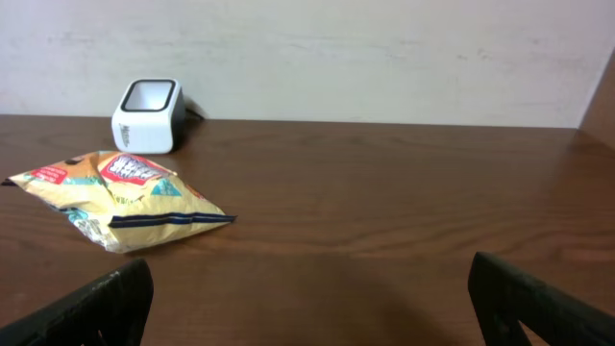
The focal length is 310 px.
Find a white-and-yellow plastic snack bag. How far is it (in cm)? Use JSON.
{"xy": [131, 206], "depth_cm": 29.3}
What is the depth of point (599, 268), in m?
0.31
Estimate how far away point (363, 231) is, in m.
0.35
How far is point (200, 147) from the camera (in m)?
0.52
